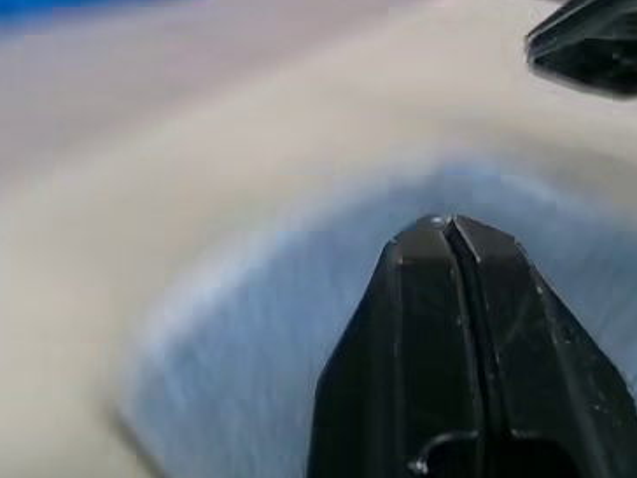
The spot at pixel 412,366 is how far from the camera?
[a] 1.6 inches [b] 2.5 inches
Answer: b
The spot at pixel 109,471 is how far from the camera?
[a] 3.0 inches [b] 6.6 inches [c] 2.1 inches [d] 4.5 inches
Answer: b
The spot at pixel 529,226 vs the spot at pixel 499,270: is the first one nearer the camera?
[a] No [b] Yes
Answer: a
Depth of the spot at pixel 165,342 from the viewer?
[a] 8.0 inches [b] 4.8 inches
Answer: a
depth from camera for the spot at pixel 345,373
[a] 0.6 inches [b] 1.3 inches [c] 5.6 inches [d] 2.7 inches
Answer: d
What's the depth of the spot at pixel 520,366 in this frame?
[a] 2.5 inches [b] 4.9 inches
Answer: a
